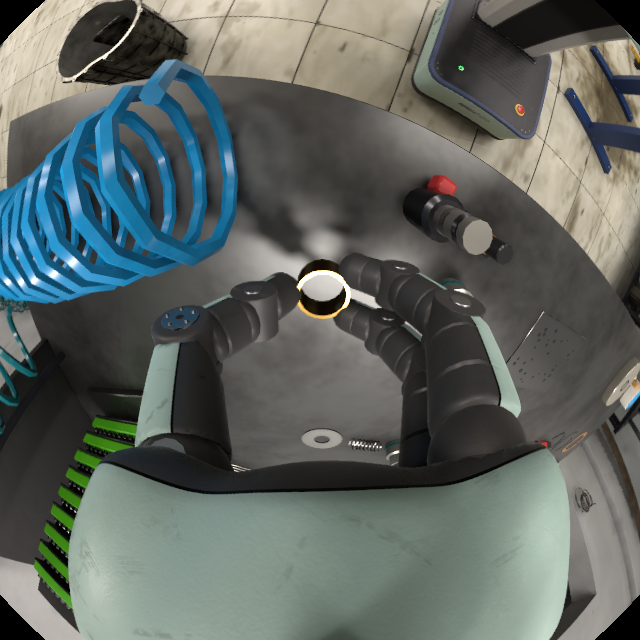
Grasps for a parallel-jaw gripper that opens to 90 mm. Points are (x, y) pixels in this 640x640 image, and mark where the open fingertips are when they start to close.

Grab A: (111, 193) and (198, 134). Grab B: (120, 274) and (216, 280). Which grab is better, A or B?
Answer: A

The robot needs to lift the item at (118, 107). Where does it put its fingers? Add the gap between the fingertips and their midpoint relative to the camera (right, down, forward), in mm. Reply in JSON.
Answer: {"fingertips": [[125, 232], [239, 231]], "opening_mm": 64, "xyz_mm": [-66, -40, 97]}

